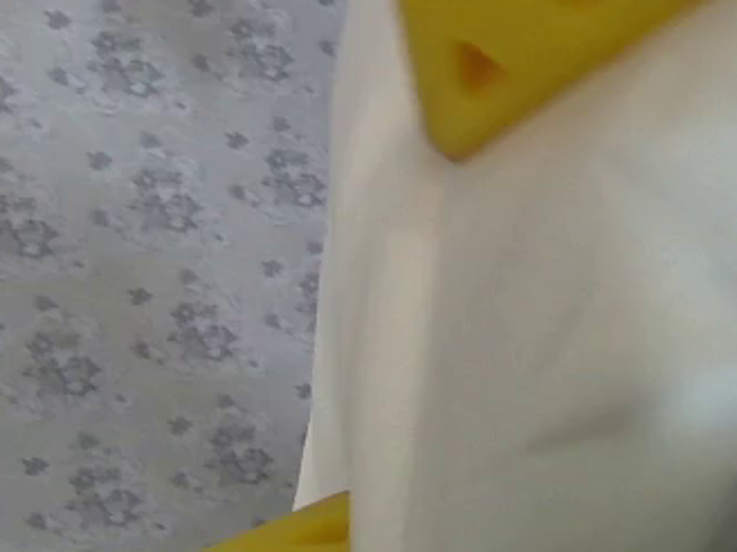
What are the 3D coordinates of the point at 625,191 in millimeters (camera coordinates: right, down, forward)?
(16, -5, 56)

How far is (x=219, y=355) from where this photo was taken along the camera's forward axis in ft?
1.89

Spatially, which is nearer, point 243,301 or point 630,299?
point 630,299

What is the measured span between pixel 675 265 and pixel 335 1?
0.57 m

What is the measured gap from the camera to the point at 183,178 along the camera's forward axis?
557 millimetres

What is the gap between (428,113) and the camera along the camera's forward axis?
71 mm

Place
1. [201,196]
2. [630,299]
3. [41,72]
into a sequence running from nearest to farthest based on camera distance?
[630,299]
[41,72]
[201,196]

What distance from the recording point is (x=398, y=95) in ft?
0.29

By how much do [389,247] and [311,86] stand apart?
52.6 cm

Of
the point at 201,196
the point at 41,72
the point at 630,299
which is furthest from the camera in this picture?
the point at 201,196

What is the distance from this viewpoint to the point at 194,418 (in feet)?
1.88

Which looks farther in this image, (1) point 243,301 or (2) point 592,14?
(1) point 243,301

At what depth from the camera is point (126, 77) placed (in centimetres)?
53.8

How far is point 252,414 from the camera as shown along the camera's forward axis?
0.59m

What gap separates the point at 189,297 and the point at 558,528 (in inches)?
20.58

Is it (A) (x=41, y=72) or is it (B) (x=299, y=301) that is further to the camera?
(B) (x=299, y=301)

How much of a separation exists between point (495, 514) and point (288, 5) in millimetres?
554

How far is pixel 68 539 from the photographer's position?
54.8 centimetres

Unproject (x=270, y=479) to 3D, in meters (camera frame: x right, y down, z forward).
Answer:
(-0.065, 0.134, 0.599)

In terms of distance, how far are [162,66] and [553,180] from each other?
521 mm

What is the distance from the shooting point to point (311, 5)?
0.58 metres

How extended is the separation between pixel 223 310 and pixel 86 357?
0.09 metres

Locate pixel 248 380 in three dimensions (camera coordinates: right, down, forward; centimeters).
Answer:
(-7.9, 6.8, 58.7)
